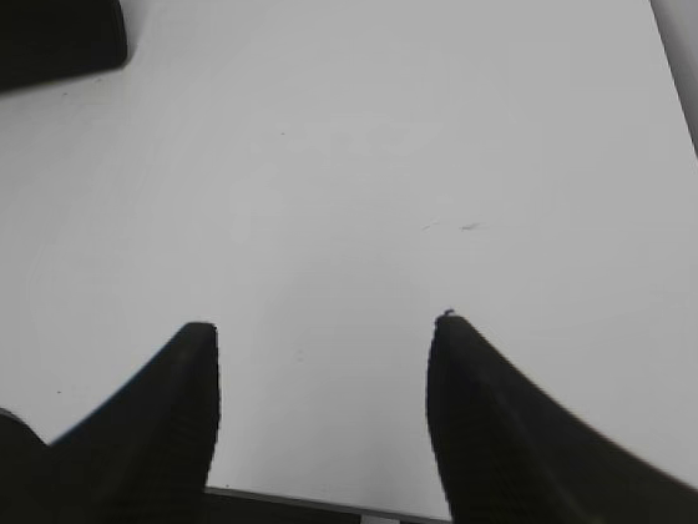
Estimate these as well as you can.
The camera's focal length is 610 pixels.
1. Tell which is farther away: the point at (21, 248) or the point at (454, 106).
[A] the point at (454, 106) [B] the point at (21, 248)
A
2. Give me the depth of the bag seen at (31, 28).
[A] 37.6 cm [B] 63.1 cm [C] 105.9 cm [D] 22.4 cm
A
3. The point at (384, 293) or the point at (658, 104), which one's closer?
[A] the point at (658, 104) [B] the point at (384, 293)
B
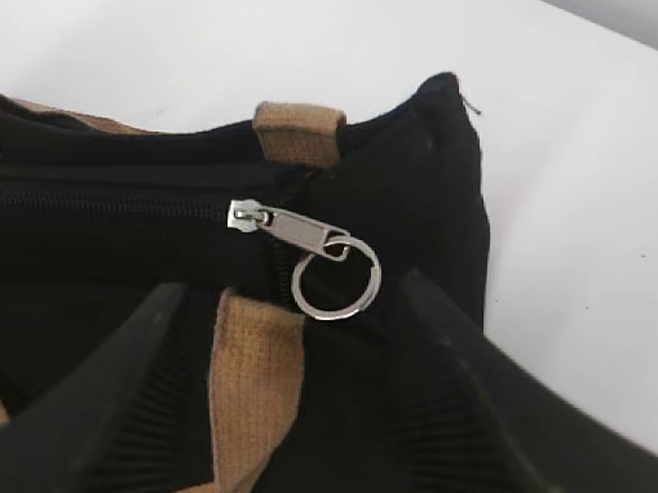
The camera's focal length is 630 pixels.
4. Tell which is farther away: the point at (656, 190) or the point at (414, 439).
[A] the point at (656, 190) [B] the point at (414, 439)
A
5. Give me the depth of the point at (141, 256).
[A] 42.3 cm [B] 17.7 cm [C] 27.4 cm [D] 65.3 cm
B
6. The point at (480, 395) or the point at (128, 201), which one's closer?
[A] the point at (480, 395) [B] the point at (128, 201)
A
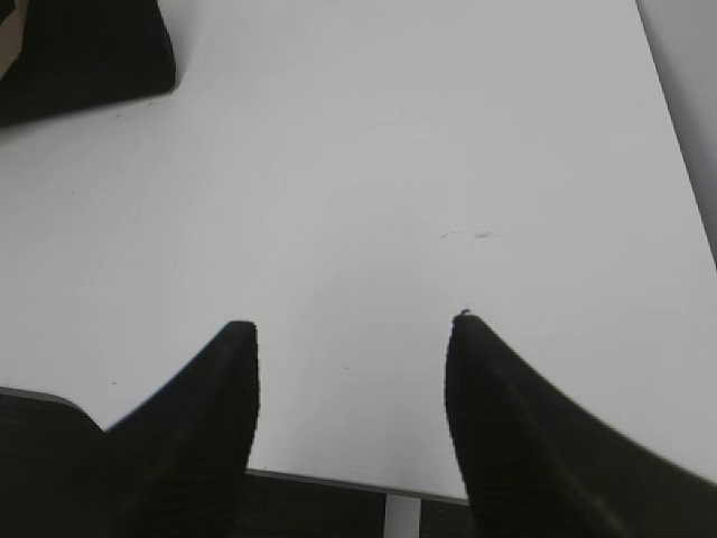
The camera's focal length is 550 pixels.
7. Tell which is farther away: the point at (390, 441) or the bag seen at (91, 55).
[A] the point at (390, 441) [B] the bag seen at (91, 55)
B
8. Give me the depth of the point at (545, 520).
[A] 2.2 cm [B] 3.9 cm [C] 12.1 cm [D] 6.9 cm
D
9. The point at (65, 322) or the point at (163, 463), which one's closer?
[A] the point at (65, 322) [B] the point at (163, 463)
B
